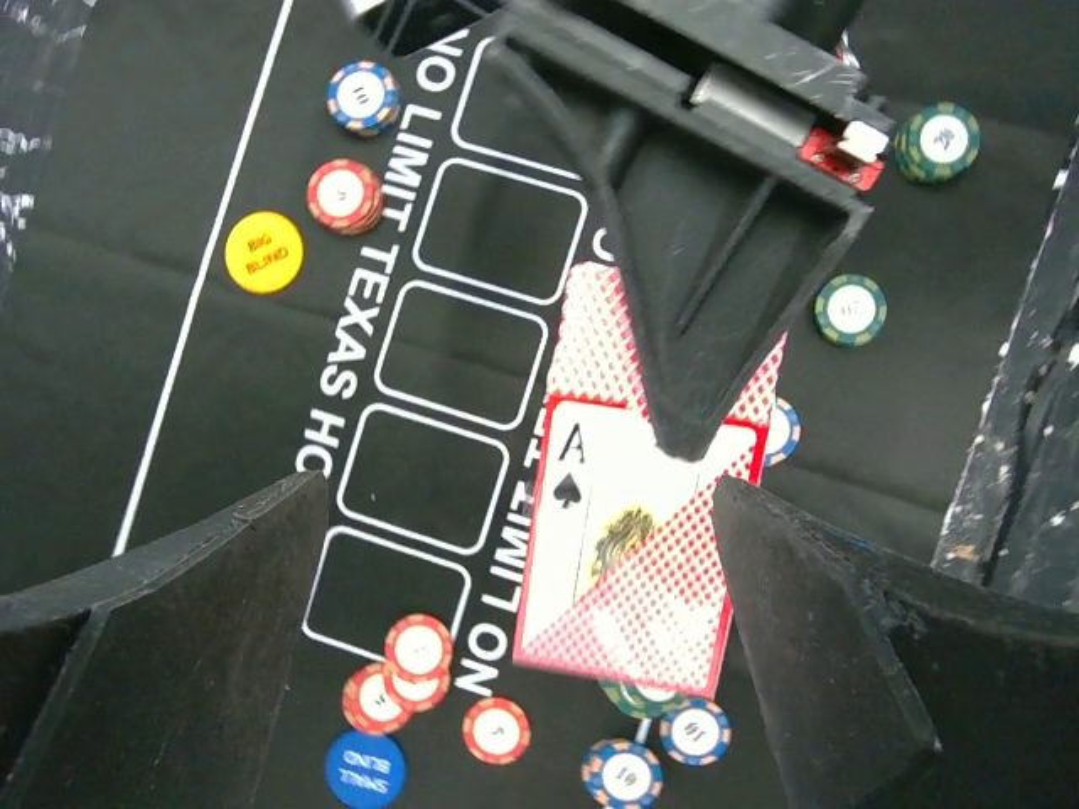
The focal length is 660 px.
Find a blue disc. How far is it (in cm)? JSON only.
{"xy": [365, 766], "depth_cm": 39.8}
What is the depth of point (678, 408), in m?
0.186
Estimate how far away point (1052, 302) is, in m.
0.386
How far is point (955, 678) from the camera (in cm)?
6.5
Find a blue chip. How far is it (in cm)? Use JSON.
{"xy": [784, 433], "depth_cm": 38.0}
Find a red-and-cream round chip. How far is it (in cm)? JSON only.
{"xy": [368, 707], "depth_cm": 39.3}
